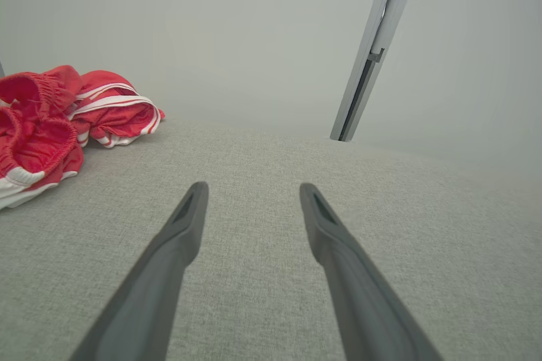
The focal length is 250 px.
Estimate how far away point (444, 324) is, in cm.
17.5
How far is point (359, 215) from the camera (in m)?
0.258
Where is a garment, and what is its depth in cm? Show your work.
Pixel: (26, 130)
Edge pixels: (38, 73), (62, 180)
Size in pixels = sqrt((62 - 38)^2 + (180 - 73)^2) = 110 px
True size ≈ 10.7 cm
Depth = focal length * true size / size in pixels = 250 * 10.7 / 110 = 24.3 cm
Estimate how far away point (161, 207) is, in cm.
23.5
